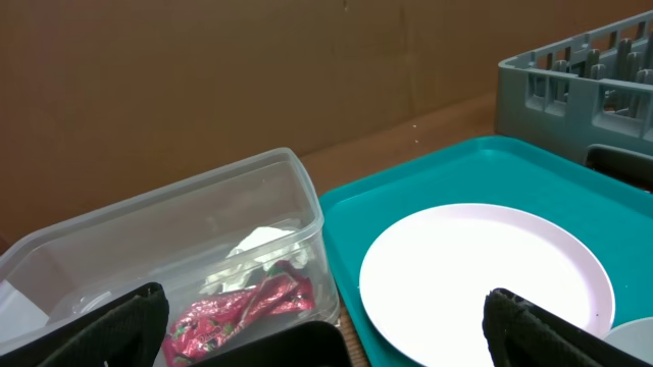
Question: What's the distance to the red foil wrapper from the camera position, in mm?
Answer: 292

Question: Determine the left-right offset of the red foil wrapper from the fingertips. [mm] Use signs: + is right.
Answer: -97

